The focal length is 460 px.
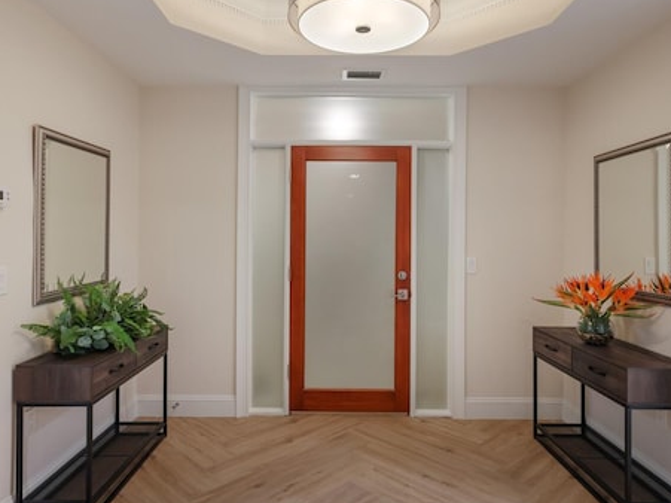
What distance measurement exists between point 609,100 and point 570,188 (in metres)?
0.71

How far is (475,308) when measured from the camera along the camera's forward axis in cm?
361

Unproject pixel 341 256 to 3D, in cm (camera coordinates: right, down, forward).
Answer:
(5, 4, 365)

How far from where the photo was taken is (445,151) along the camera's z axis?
11.9 ft

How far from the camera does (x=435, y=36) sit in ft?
9.81

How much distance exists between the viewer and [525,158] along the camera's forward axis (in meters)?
3.59

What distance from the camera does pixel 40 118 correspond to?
2385 millimetres

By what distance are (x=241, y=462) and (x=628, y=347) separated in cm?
242

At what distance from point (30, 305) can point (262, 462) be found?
1.61 metres

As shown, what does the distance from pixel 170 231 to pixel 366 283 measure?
159 cm

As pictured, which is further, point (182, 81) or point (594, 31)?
point (182, 81)

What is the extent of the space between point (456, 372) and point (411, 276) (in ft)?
2.69

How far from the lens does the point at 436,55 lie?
117 inches

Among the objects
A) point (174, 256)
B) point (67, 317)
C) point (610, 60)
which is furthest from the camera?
point (174, 256)

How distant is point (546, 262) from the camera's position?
361 cm

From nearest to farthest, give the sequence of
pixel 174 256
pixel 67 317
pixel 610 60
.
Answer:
1. pixel 67 317
2. pixel 610 60
3. pixel 174 256

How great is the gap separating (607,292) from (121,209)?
10.6 feet

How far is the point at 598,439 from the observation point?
3.14 m

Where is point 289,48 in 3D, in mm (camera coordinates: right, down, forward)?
(-299, -1314, 2944)

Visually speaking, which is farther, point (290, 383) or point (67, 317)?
point (290, 383)

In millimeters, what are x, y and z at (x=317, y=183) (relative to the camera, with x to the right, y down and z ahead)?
(-141, -535, 3611)

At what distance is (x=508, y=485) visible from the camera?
2.65 metres

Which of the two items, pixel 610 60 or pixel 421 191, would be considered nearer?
pixel 610 60
